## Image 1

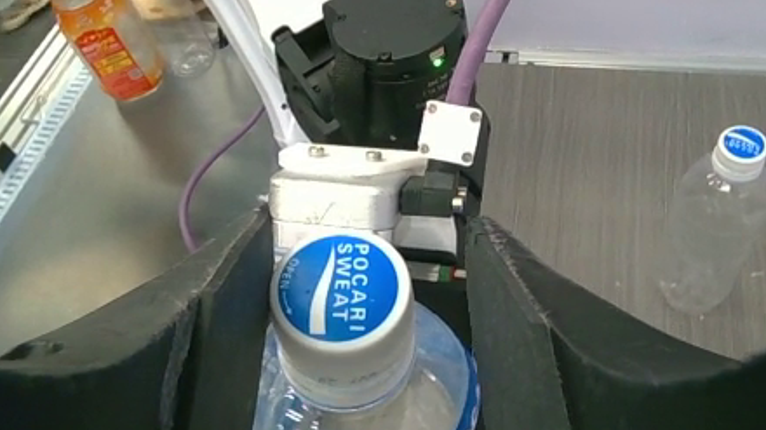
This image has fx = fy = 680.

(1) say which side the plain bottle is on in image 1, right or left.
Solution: right
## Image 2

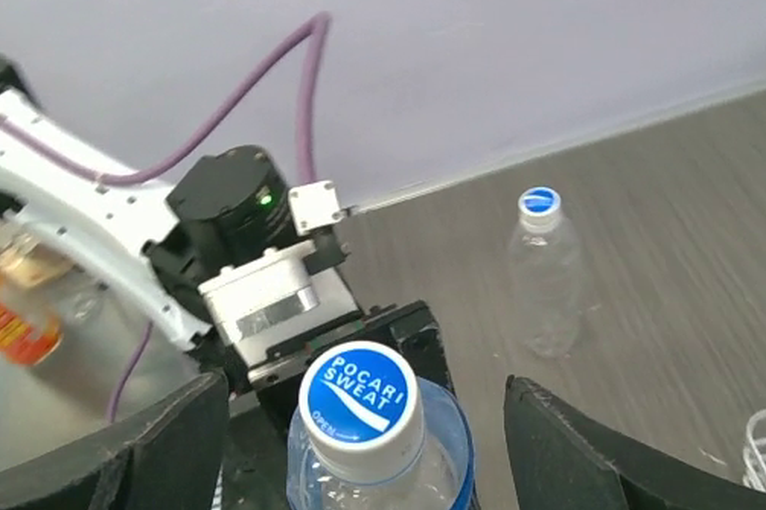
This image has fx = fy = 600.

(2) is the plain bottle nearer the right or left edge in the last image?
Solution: right
